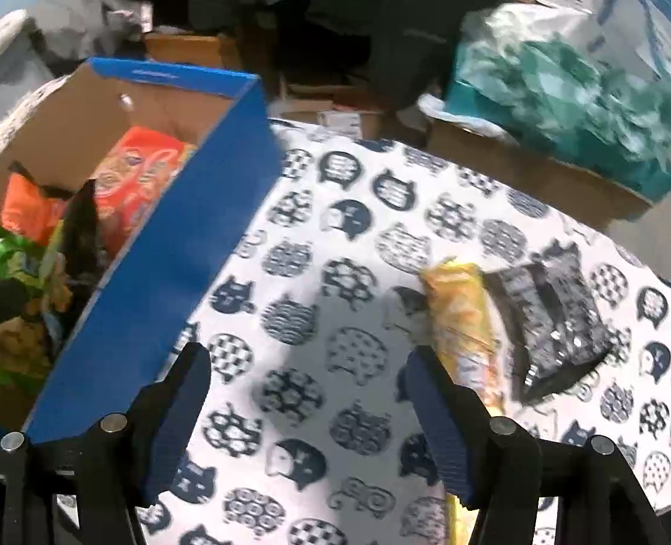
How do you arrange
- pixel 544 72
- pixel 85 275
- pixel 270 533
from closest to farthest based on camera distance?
1. pixel 85 275
2. pixel 270 533
3. pixel 544 72

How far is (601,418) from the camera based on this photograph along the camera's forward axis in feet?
0.748

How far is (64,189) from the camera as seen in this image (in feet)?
1.043

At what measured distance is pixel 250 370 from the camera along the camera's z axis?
24.1 centimetres

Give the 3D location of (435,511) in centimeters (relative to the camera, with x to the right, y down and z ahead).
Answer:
(7.3, 16.7, 21.4)

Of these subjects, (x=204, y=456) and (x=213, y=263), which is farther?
(x=213, y=263)

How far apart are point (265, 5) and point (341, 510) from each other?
2.171 ft

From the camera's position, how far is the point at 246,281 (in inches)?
11.02

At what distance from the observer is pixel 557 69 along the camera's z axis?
0.982ft

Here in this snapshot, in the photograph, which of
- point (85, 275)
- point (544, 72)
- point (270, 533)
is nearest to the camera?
point (85, 275)

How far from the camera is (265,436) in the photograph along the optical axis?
227 mm

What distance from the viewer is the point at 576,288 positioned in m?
0.227

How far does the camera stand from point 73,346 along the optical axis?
0.521ft

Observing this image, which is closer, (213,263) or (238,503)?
(238,503)

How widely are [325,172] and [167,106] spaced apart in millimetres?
165

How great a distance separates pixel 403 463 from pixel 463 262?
0.487 ft

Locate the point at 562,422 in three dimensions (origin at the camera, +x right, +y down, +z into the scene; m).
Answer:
(0.179, 0.117, 0.232)

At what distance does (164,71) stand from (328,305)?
23.1 centimetres

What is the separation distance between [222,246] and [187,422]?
20.3cm

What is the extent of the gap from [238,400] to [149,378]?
77mm

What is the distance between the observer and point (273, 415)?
0.762 feet

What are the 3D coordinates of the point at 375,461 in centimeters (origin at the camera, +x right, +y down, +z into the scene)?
(2.9, 12.9, 22.9)

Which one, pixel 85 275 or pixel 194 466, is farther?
pixel 194 466
